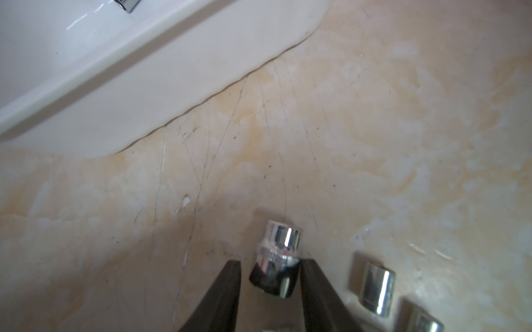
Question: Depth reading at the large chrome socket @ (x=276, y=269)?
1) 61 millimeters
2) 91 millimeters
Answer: 2

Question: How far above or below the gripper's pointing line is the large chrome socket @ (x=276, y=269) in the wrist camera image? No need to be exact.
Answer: up 4 millimeters

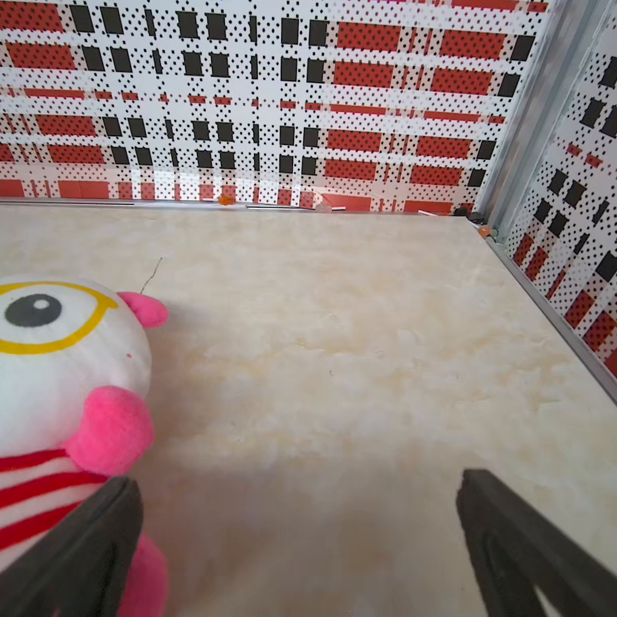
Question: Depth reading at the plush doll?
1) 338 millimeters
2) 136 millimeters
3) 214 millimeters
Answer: 2

